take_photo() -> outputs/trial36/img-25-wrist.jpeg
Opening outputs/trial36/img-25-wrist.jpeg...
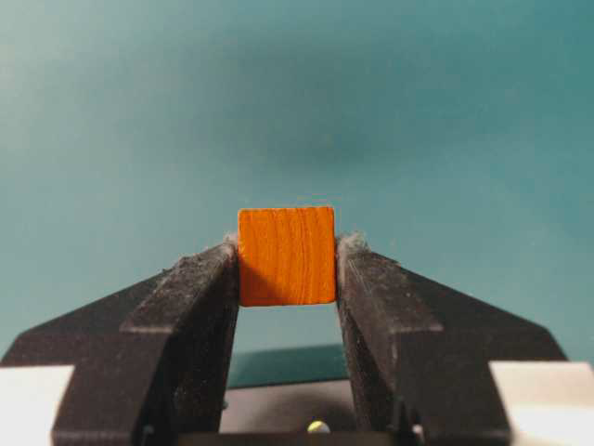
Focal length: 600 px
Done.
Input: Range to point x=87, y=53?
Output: Approximately 33 cm.
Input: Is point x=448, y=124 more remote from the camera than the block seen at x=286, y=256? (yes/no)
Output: Yes.
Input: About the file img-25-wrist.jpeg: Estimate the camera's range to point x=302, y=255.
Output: Approximately 15 cm.
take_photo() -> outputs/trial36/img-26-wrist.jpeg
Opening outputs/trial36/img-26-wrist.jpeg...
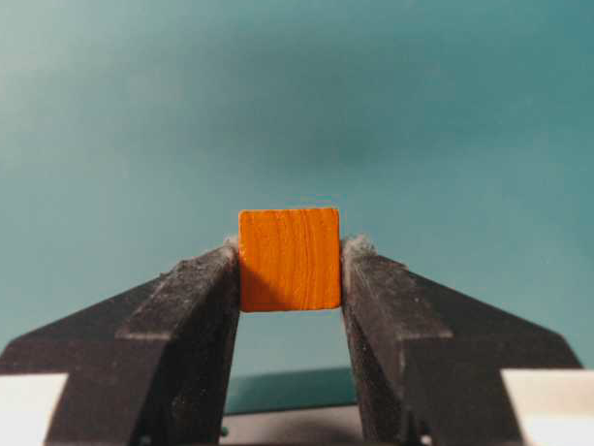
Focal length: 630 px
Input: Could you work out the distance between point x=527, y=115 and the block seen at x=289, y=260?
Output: Approximately 22 cm.
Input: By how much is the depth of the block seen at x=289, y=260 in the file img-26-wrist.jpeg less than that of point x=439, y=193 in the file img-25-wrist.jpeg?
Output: 17 cm.
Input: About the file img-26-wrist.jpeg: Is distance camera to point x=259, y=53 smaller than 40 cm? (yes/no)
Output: Yes.
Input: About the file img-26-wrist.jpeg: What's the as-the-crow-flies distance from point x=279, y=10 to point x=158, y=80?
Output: Approximately 7 cm.
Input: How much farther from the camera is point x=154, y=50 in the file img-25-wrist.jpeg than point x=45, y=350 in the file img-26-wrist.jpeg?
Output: 24 cm.
